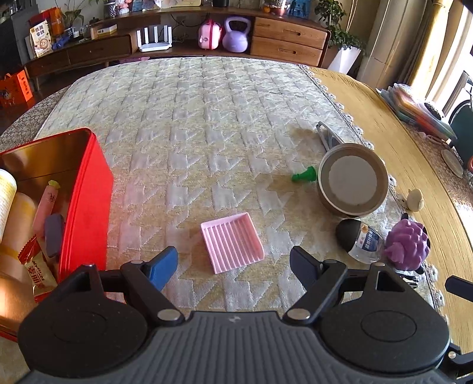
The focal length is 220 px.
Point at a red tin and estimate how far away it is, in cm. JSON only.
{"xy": [95, 189], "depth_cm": 15.8}
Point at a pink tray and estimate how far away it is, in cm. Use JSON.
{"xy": [232, 242], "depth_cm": 18.0}
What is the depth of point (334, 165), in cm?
20.7
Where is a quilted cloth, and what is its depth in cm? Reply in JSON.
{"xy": [189, 124], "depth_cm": 26.9}
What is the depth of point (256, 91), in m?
0.338
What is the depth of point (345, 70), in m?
1.340
